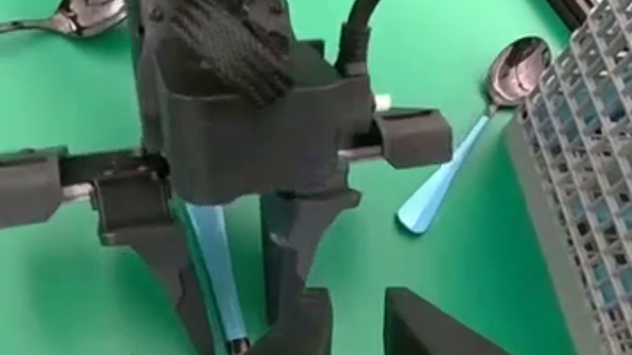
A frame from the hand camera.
Pick the item nearer the photo's right edge: the light-blue handle seen at (x=419, y=207) or the blue handle seen at (x=212, y=219)?

The light-blue handle

In a mirror-image copy of this photo, is the spoon seen at (x=521, y=62) to the left or right of the light-blue handle seen at (x=419, y=207)?

Left

Would the spoon seen at (x=521, y=62) get closer to the centre if the camera's view shifted left?

No

